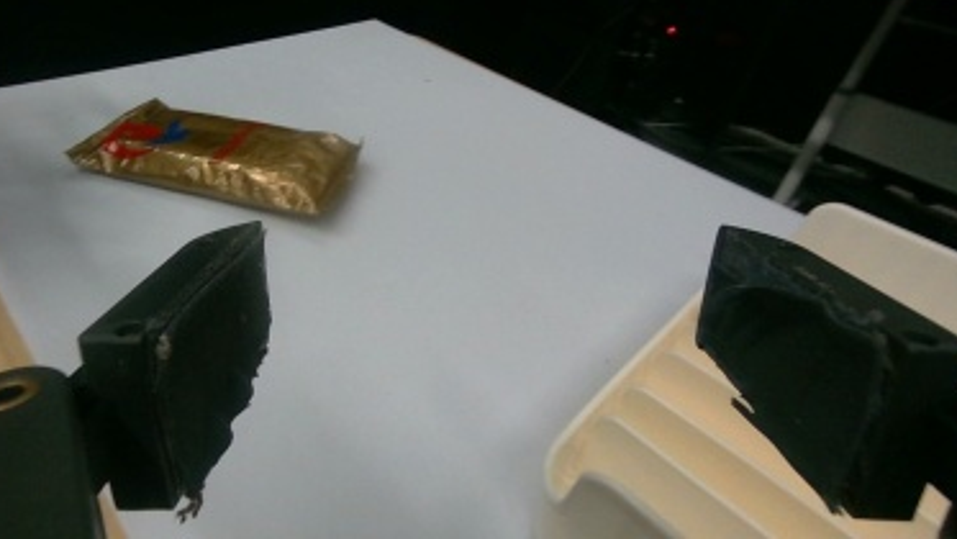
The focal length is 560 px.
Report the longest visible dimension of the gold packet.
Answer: About 18.7 cm
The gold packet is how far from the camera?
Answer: About 38.3 cm
